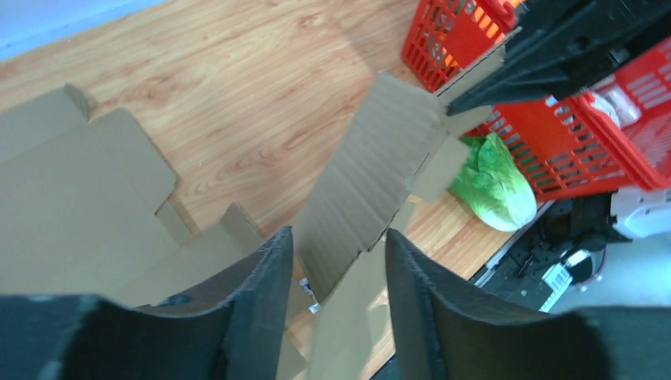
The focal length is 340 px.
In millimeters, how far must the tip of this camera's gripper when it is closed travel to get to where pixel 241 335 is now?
76

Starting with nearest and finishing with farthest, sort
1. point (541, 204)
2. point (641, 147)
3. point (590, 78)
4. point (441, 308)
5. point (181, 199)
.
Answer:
point (441, 308)
point (590, 78)
point (181, 199)
point (641, 147)
point (541, 204)

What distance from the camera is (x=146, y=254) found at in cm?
47.2

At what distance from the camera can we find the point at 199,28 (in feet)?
1.957

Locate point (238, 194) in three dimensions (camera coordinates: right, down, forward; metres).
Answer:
(-0.159, 0.001, 0.528)

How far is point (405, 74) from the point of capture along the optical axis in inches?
26.36

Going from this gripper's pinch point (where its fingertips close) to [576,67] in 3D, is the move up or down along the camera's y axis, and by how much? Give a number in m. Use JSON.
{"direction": "up", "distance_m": 0.097}

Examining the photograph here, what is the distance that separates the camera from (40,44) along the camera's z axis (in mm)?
528

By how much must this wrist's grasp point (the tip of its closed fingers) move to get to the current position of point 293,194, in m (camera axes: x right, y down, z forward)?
(-0.075, -0.016, 0.399)

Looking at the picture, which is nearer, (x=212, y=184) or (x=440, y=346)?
(x=440, y=346)

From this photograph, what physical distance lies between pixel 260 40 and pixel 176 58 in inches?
5.85

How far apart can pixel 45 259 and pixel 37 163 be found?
136 millimetres

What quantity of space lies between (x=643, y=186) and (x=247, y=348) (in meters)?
0.521

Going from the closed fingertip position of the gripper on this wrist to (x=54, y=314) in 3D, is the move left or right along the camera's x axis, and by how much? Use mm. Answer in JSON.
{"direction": "left", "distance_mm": 26}

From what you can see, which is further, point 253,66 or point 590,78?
point 253,66

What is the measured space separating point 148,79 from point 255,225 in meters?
0.296

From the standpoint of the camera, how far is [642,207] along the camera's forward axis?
44.6cm

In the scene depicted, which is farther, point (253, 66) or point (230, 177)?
point (253, 66)

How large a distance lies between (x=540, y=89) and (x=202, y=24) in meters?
0.576

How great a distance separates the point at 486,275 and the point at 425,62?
393 mm

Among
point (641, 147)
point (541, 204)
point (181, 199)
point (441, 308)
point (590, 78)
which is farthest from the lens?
point (541, 204)

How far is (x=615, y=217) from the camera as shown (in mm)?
477

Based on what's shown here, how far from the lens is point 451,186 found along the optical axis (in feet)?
1.871

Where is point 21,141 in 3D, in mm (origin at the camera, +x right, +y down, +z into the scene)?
(-448, -73, 474)

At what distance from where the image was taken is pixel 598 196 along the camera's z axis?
506 mm

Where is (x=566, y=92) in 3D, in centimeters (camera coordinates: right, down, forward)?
(15.7, -7.1, 23.6)

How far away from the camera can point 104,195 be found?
0.477 meters
